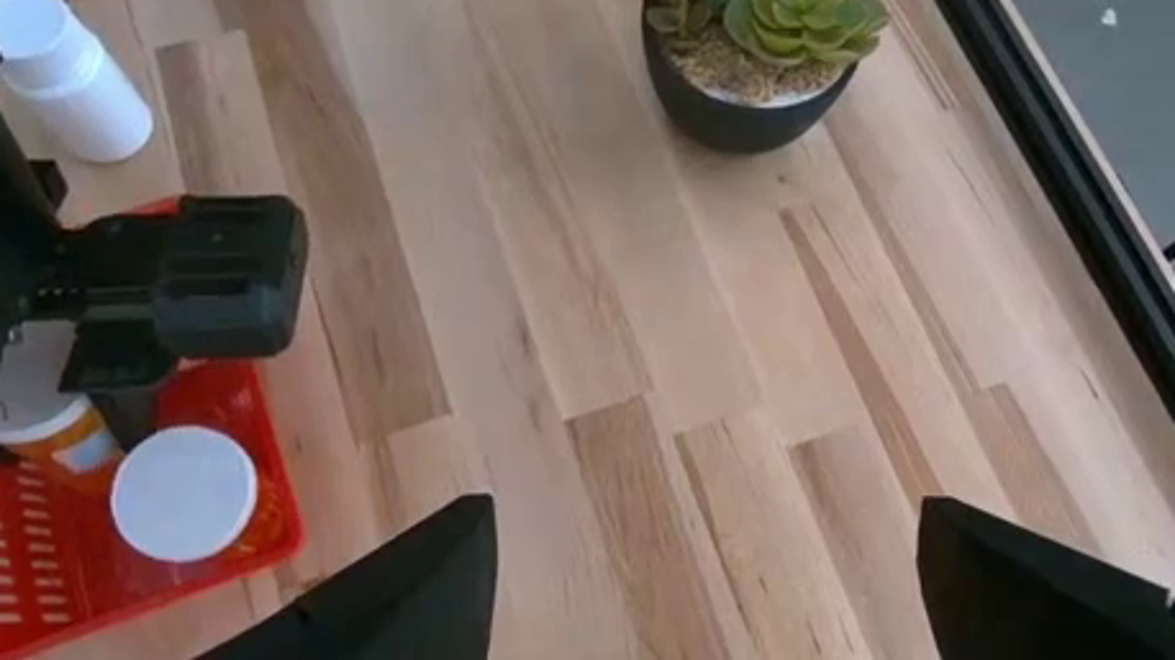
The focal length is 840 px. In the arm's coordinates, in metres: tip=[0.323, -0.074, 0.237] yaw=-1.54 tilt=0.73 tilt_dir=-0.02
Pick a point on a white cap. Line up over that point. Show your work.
White cap: at (183, 484)
Where the gripper would land: (639, 649)
Gap right in the picture ≈ -0.158 m
Gap up in the picture ≈ 0.048 m
Picture right, in the arm's axes = (cos(yaw), sin(yaw)) = (cos(-1.54), sin(-1.54)) = (0.031, -1.000)
Picture up, in the arm's axes = (-sin(yaw), cos(yaw)) = (1.000, 0.031)
Move = gap right × picture right + gap up × picture up = -0.158 × (0.031, -1.000) + 0.048 × (1.000, 0.031) = (0.043, 0.159) m
New position = tip + move = (0.323, -0.074) + (0.043, 0.159) = (0.366, 0.085) m
Distance to move = √(0.043² + 0.159²) = 0.165 m
Lined up to begin with (within 0.02 m)? 0.165 ≥ 0.02, so no
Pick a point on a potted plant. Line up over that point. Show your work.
Potted plant: at (765, 24)
Where the gripper would land: (639, 649)
Gap right in the picture ≈ 0.051 m
Gap up in the picture ≈ 0.250 m
Picture right, in the arm's axes = (cos(yaw), sin(yaw)) = (cos(-1.54), sin(-1.54)) = (0.031, -1.000)
Picture up, in the arm's axes = (-sin(yaw), cos(yaw)) = (1.000, 0.031)
Move = gap right × picture right + gap up × picture up = 0.051 × (0.031, -1.000) + 0.250 × (1.000, 0.031) = (0.252, -0.043) m
New position = tip + move = (0.323, -0.074) + (0.252, -0.043) = (0.575, -0.117) m
Distance to move = √(0.252² + (-0.043)²) = 0.256 m
Lined up to begin with (within 0.02 m)? 0.256 ≥ 0.02, so no
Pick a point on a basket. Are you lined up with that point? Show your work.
Basket: at (47, 579)
Where the gripper would land: (639, 649)
Gap right in the picture ≈ -0.225 m
Gap up in the picture ≈ 0.022 m
Picture right, in the arm's axes = (cos(yaw), sin(yaw)) = (cos(-1.54), sin(-1.54)) = (0.031, -1.000)
Picture up, in the arm's axes = (-sin(yaw), cos(yaw)) = (1.000, 0.031)
Move = gap right × picture right + gap up × picture up = -0.225 × (0.031, -1.000) + 0.022 × (1.000, 0.031) = (0.015, 0.226) m
New position = tip + move = (0.323, -0.074) + (0.015, 0.226) = (0.338, 0.152) m
Distance to move = √(0.015² + 0.226²) = 0.226 m
Lined up (within 0.02 m)? 0.226 ≥ 0.02, so no
